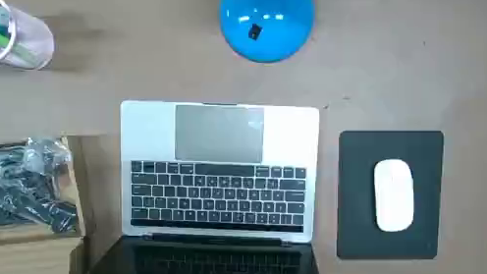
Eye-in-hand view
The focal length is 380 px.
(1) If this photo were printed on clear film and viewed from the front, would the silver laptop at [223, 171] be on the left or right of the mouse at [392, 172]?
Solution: left
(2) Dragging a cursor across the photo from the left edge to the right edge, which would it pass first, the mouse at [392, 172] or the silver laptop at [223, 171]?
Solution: the silver laptop
